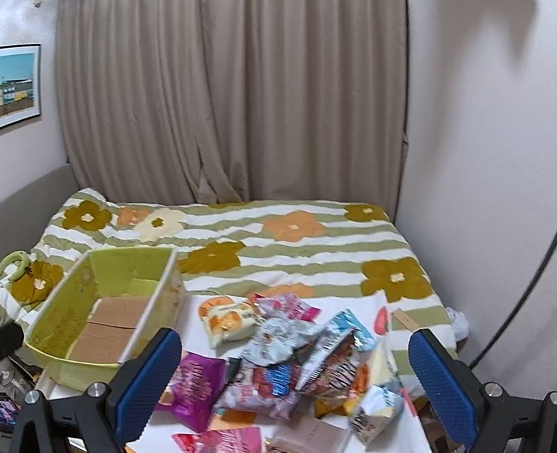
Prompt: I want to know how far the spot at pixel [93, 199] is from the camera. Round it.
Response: Measured from the camera, the spot at pixel [93, 199] is 135 cm away.

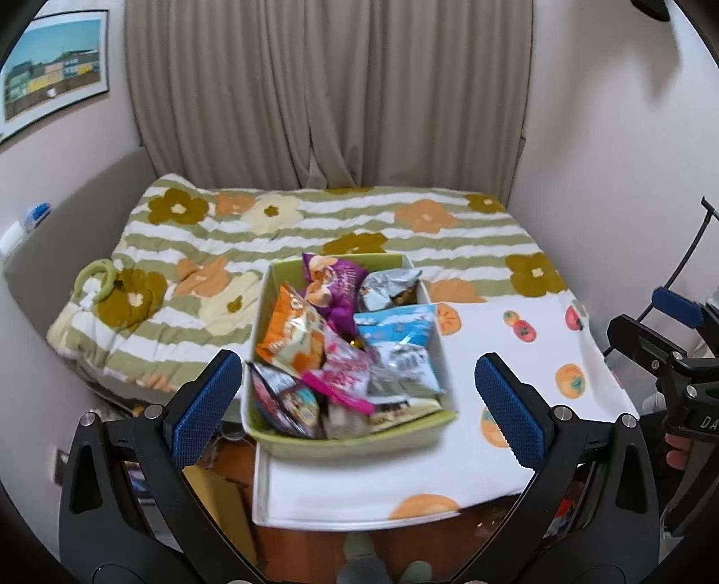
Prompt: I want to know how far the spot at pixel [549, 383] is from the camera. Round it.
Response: Measured from the camera, the spot at pixel [549, 383] is 43 cm away.

